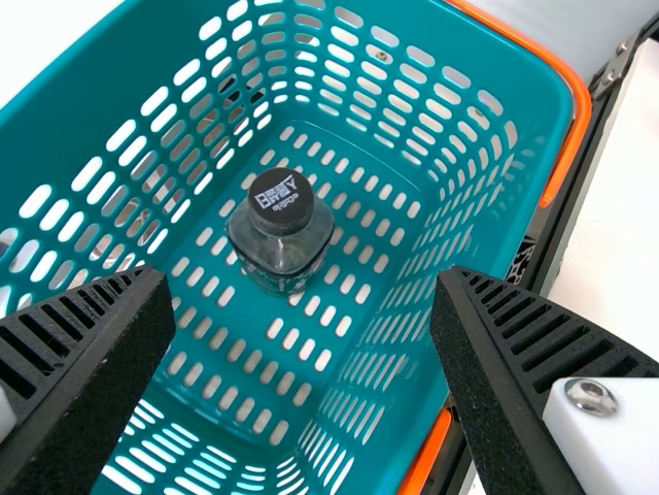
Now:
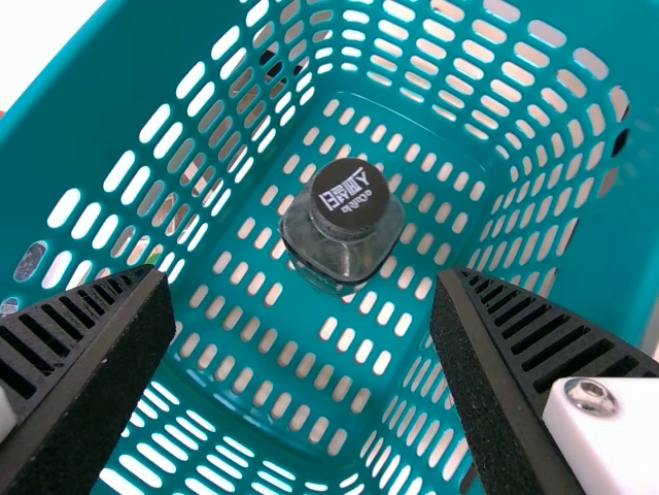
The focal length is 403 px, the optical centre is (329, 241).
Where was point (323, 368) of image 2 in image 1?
[269, 364]
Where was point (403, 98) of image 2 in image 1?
[349, 127]
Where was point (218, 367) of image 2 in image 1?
[171, 362]
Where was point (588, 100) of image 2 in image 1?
[491, 132]
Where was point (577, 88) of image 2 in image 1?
[483, 122]
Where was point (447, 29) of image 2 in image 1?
[380, 70]
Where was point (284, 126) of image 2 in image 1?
[242, 147]
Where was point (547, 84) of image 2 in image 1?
[461, 117]
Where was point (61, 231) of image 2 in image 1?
[30, 222]
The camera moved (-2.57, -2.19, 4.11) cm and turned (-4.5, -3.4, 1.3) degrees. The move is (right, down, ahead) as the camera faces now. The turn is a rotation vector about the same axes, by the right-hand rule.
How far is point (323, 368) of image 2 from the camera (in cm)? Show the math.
Same point in image 1: (269, 364)
Lens distortion: small
With the camera's turn undone = (269, 364) rotated by (4.5, 3.4, -1.3) degrees = (297, 330)
Disparity in y = 330 − 368 = -38 px
Pixels from centre = 330 − 241 = 89 px
Depth = (focal length × move down − pixels from centre × move ahead) ÷ disparity = (403 × (-2.19) − 89 × 4.11) ÷ (-38) = (-882.57 − 365.79) ÷ (-38) = -1248.36 ÷ (-38) = 32.9 cm
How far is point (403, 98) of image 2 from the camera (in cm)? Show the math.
Same point in image 1: (349, 127)
Lens distortion: small
With the camera's turn undone = (349, 127) rotated by (4.5, 3.4, -1.3) degrees = (371, 91)
Disparity in x = 371 − 403 = -32 px
Pixels from centre = 371 − 329 = 42 px
Depth = (focal length × move right − pixels from centre × move ahead) ÷ disparity = (403 × (-2.57) − 42 × 4.11) ÷ (-32) = (-1035.71 − 172.62) ÷ (-32) = -1208.33 ÷ (-32) = 37.8 cm
